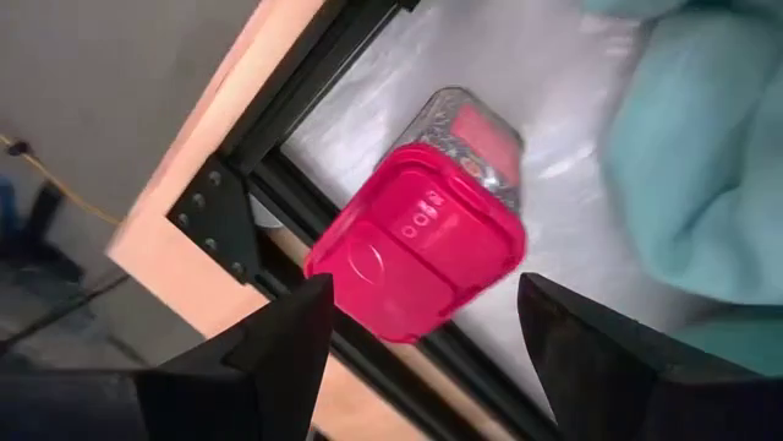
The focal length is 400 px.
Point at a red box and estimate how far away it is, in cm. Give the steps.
Pixel: (421, 239)
Endpoints: (372, 174), (500, 278)
Size in pixels = √((500 − 372)² + (278 − 174)²) = 165 px
Real size ≈ 4.5 cm
Distance from the camera = focal length × real size ÷ size in pixels = 400 × 4.5 ÷ 165 = 10.9 cm
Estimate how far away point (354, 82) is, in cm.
17.7
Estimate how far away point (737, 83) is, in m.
0.131
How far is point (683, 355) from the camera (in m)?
0.063
